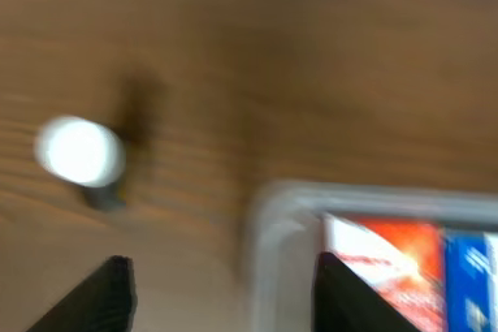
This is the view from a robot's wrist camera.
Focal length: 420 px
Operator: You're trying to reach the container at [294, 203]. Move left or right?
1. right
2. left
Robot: 1. right
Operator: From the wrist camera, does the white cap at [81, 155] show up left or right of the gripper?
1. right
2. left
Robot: 2. left
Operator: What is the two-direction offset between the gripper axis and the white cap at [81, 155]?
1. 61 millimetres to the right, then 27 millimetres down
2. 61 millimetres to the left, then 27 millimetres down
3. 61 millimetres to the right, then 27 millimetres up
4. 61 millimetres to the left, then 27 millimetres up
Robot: 2. 61 millimetres to the left, then 27 millimetres down
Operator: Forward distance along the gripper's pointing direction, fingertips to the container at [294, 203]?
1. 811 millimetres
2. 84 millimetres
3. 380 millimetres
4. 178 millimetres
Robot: 4. 178 millimetres
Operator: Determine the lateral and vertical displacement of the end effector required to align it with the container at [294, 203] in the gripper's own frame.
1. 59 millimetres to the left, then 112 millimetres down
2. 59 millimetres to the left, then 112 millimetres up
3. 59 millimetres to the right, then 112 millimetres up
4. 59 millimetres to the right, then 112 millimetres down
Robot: 4. 59 millimetres to the right, then 112 millimetres down
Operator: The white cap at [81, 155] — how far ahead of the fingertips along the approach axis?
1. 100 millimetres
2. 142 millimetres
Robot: 1. 100 millimetres
